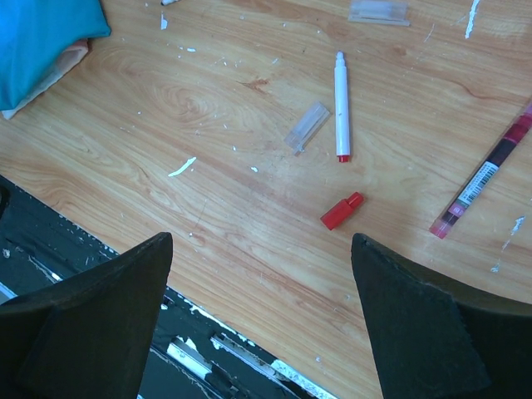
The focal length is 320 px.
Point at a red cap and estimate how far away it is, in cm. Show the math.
Position in the image: (346, 207)
Edge pixels: (325, 224), (361, 194)
Size in pixels = sqrt((361 - 325)**2 + (224 - 194)**2) = 47 px
Actual size ~ 3.4 cm
Distance from the camera = focal length * actual size / size in pixels = 320 * 3.4 / 47 = 23.1 cm
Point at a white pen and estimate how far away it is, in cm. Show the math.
Position in the image: (341, 71)
Edge pixels: (340, 51), (343, 162)
Size in pixels = sqrt((343 - 340)**2 + (162 - 51)**2) = 111 px
Actual size ~ 8.3 cm
Distance from the camera = focal length * actual size / size in pixels = 320 * 8.3 / 111 = 23.9 cm
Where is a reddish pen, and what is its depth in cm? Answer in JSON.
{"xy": [518, 130], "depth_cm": 20.4}
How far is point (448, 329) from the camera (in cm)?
7.1
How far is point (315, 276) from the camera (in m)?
0.26
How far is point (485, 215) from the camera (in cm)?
21.8
